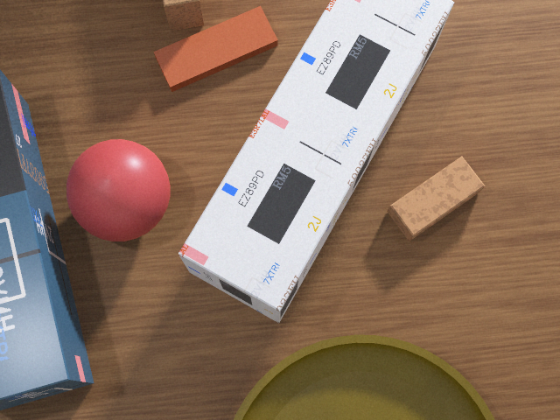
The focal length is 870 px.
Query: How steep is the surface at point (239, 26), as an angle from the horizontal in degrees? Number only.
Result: 0
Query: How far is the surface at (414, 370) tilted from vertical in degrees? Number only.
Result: 62
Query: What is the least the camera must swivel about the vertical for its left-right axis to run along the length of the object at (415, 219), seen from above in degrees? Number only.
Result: 35
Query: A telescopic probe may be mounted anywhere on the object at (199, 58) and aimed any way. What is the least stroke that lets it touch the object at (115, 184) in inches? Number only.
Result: 1.9
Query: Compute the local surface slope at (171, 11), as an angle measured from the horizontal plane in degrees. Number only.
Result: 90
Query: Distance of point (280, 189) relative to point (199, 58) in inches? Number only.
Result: 4.7
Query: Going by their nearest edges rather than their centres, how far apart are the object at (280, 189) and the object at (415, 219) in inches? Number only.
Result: 0.9
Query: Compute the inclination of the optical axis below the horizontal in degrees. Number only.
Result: 77
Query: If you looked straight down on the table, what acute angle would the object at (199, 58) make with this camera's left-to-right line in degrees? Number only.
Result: 25
